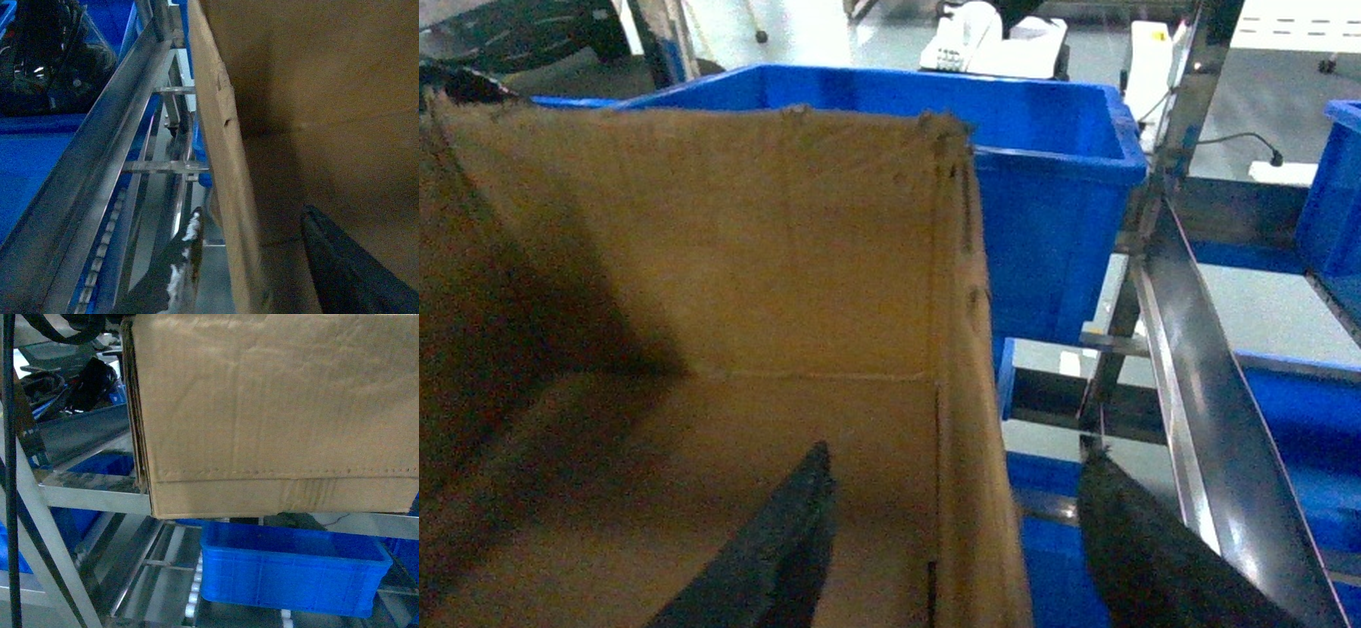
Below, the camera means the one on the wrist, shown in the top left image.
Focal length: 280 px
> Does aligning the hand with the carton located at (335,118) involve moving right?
Yes
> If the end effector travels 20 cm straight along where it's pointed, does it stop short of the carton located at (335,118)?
Yes
